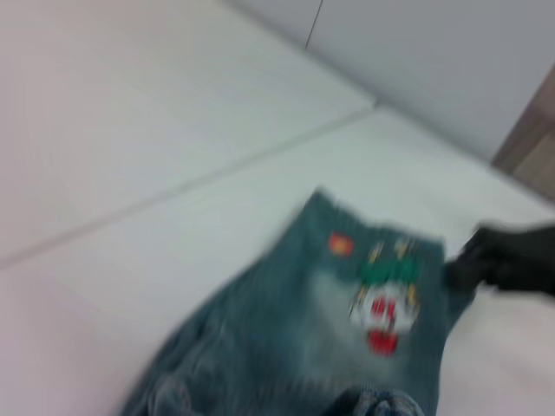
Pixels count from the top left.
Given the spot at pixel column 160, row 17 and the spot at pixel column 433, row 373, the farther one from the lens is the spot at pixel column 160, row 17.
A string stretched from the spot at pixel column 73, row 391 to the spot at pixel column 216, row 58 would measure 56.3 cm.
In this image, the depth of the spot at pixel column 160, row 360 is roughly 36.1 cm.
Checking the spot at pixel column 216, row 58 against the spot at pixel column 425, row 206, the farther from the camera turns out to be the spot at pixel column 216, row 58.
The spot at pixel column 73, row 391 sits 33.6 cm from the camera.
